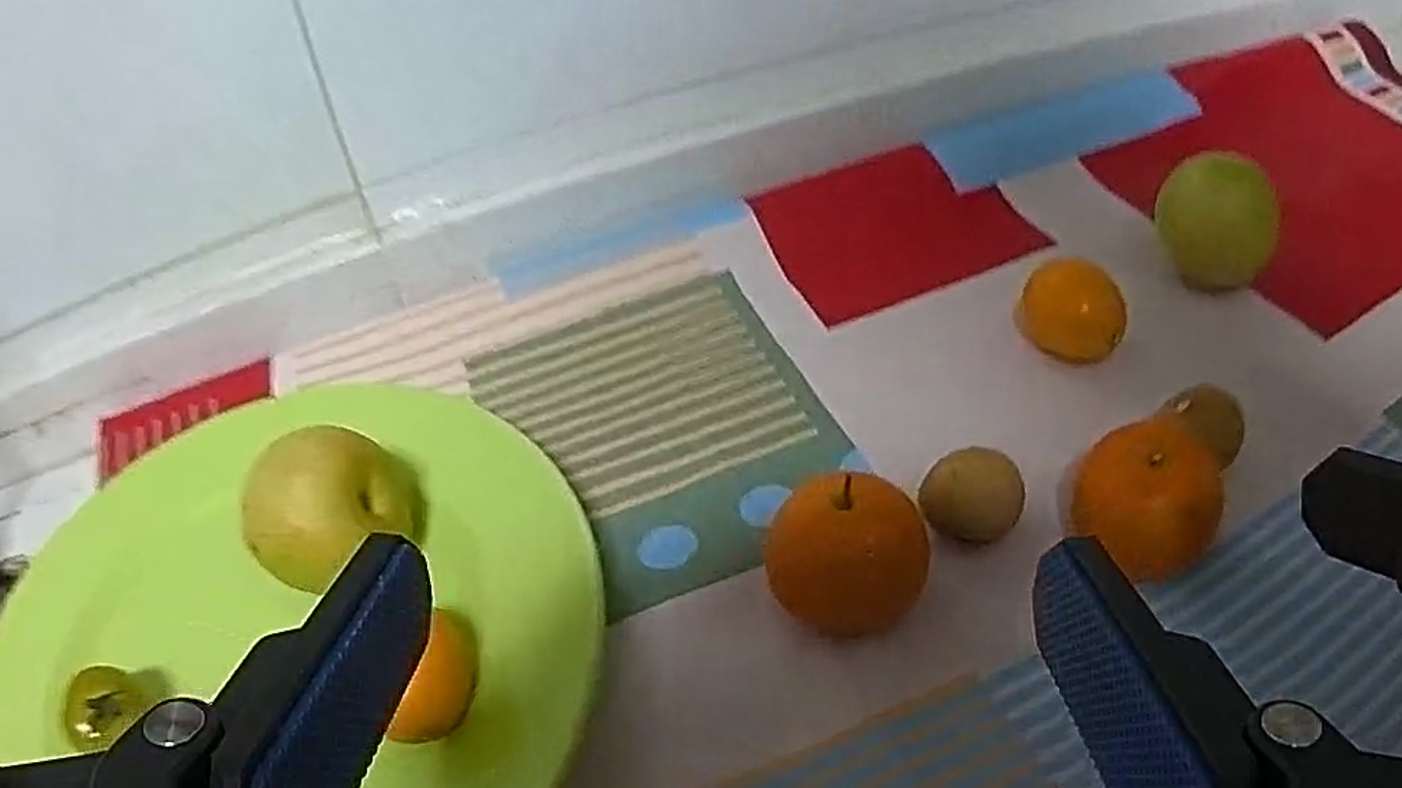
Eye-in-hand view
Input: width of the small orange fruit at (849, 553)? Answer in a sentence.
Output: The estimated width of the small orange fruit at (849, 553) is 0.040 m.
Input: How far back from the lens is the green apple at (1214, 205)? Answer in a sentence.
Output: The estimated depth of the green apple at (1214, 205) from the camera is 0.278 m.
